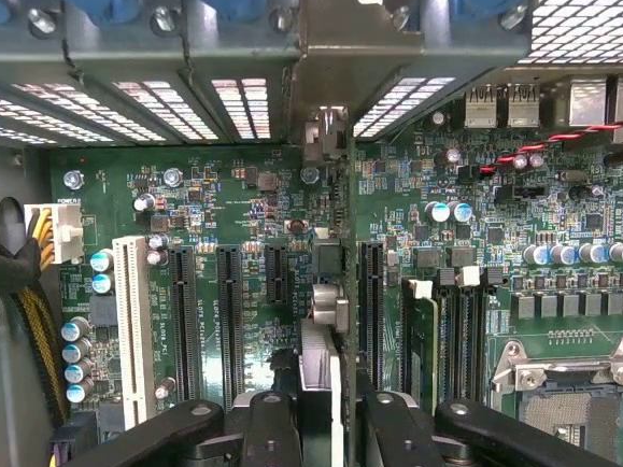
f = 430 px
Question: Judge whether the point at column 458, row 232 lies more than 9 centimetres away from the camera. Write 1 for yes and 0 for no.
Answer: 1

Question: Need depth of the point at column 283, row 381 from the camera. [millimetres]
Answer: Depth: 125 millimetres.

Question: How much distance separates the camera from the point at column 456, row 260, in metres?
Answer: 0.185 metres or so.

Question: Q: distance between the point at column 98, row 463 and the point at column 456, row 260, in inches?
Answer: 6.0 inches or so.

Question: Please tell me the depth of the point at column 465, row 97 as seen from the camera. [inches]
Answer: The depth is 6.8 inches.

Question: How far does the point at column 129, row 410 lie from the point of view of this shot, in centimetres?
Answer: I'd say 17.1 centimetres.

